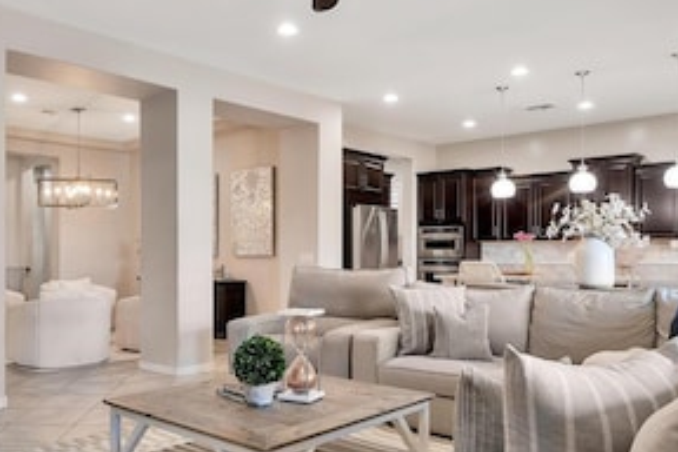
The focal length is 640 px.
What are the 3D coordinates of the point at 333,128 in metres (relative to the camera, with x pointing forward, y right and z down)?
(7.33, -0.10, -1.09)

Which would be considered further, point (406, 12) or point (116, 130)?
point (116, 130)

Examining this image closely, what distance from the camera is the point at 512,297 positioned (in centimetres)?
428

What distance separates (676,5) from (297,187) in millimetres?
3956

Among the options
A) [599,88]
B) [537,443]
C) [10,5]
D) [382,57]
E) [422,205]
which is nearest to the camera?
[537,443]

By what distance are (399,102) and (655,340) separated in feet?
14.5

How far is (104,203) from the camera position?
7864mm

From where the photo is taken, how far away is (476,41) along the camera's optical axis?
214 inches

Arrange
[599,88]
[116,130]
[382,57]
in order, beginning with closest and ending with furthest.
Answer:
[382,57]
[599,88]
[116,130]

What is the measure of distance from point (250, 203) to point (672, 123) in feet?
17.6

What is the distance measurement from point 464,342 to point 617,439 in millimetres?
2749

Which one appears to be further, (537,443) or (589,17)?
(589,17)

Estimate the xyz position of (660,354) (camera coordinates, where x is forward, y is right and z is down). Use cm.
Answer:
(171, 81, 33)

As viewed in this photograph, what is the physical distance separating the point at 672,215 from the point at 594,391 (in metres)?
7.59

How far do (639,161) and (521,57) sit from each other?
11.3ft

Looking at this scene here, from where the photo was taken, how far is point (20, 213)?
9.05m

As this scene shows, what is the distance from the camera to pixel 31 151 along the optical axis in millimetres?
8922

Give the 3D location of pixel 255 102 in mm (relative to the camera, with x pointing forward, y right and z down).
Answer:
(6336, -847, -1201)

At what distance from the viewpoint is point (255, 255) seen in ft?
26.0

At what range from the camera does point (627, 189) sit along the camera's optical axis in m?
8.48

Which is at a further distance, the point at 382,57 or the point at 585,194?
the point at 585,194

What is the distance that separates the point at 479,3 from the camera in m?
4.58

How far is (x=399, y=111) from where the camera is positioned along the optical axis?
26.5ft
